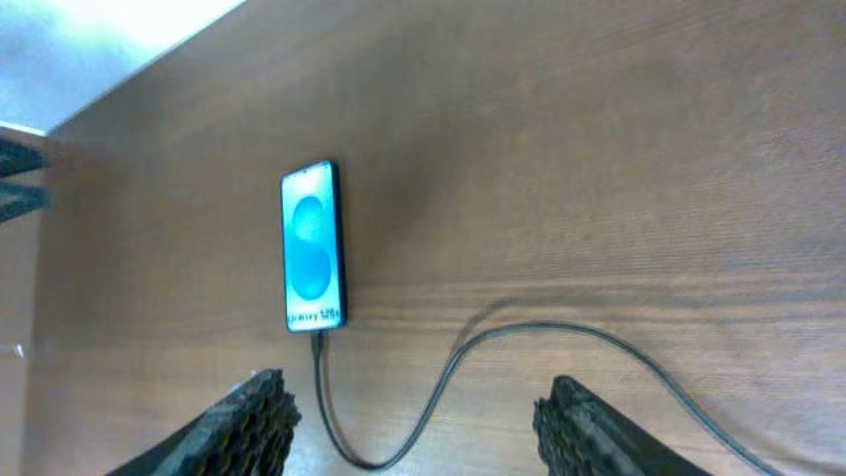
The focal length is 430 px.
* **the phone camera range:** 16.2 inches.
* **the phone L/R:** Left.
